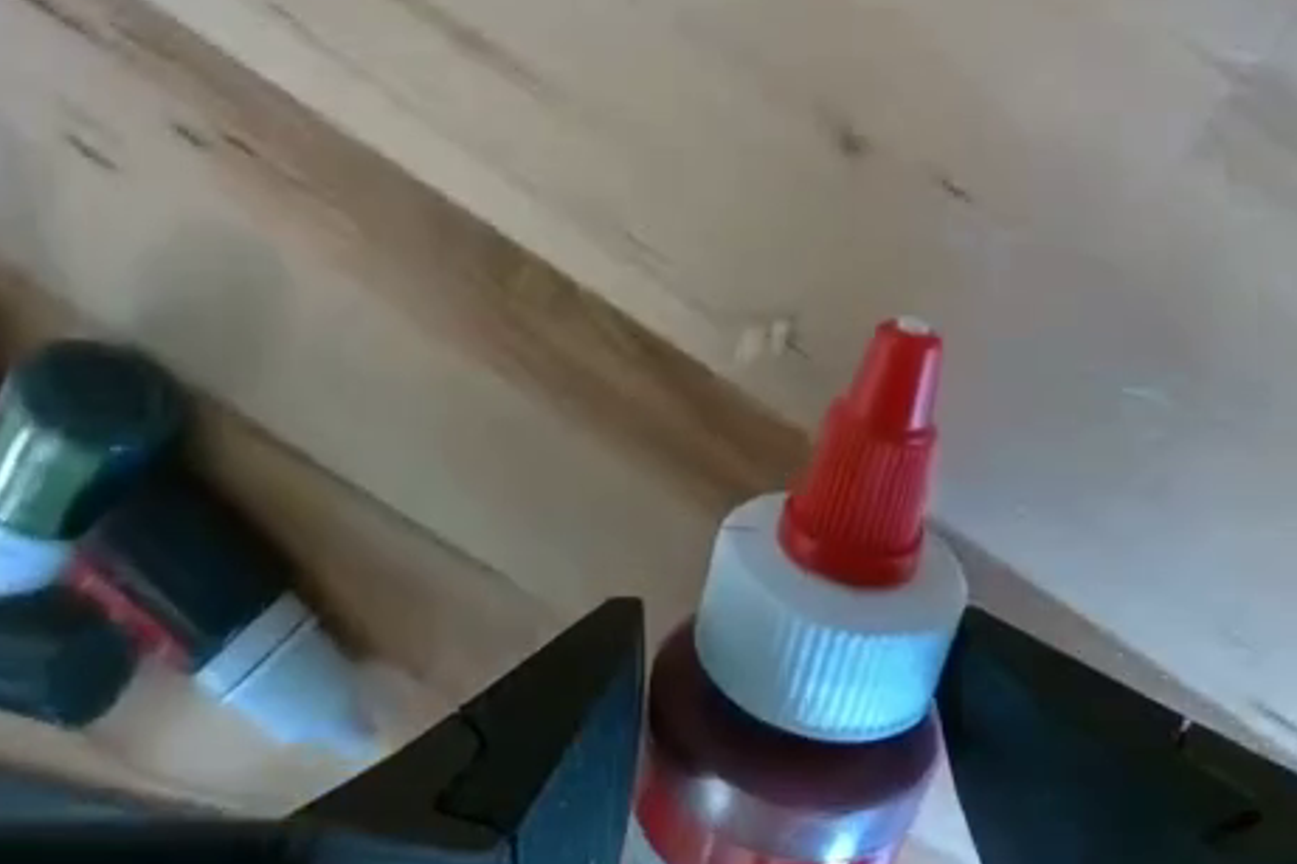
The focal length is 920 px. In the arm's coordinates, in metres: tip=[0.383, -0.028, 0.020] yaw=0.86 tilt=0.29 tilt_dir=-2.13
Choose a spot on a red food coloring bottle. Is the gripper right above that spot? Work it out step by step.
Red food coloring bottle: at (791, 795)
Spot straight below the gripper: (807, 649)
Gap right in the picture: about 0.003 m
Gap up in the picture: about -0.002 m
Picture right, in the arm's axes = (cos(yaw), sin(yaw)) = (cos(0.86), sin(0.86)) = (0.652, 0.758)
Picture up, in the arm's axes = (-sin(yaw), cos(yaw)) = (-0.758, 0.652)
Move = gap right * picture right + gap up * picture up = 0.003 * (0.652, 0.758) + (-0.002) * (-0.758, 0.652) = (0.003, 0.001) m
Goal = tip + move = (0.383, -0.028) + (0.003, 0.001) = (0.386, -0.027) m
Distance to move = sqrt(0.003^2 + 0.001^2) = 0.003 m
Lined up (within 0.02 m)? 0.003 < 0.02, so yes
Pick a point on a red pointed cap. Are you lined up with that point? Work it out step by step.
Red pointed cap: at (873, 460)
Spot straight below the gripper: (807, 649)
Gap right in the picture: about 0.009 m
Gap up in the picture: about 0.028 m
Picture right, in the arm's axes = (cos(yaw), sin(yaw)) = (cos(0.86), sin(0.86)) = (0.652, 0.758)
Picture up, in the arm's axes = (-sin(yaw), cos(yaw)) = (-0.758, 0.652)
Move = gap right * picture right + gap up * picture up = 0.009 * (0.652, 0.758) + 0.028 * (-0.758, 0.652) = (-0.015, 0.025) m
Goal = tip + move = (0.383, -0.028) + (-0.015, 0.025) = (0.368, -0.003) m
Distance to move = sqrt((-0.015)^2 + 0.025^2) = 0.029 m
Lined up (within 0.02 m)? 0.029 >= 0.02, so no
